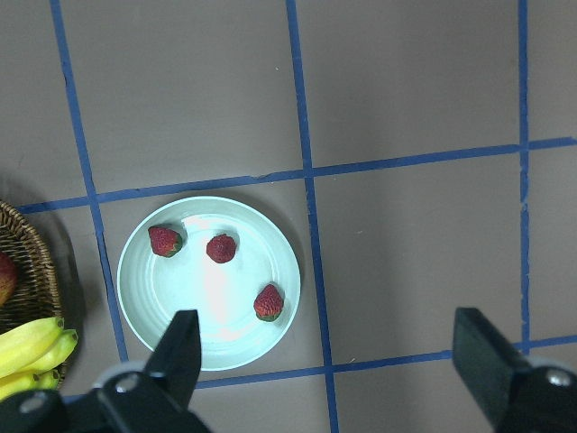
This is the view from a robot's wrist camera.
Where is the basket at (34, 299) left-right relative to the gripper fingers, and how far in meters? Answer in JSON. Count right as positive.
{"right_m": -0.314}

Does reaching the round pale mint-green plate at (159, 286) mean moving the hand left or right? Answer in JSON.
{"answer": "left"}

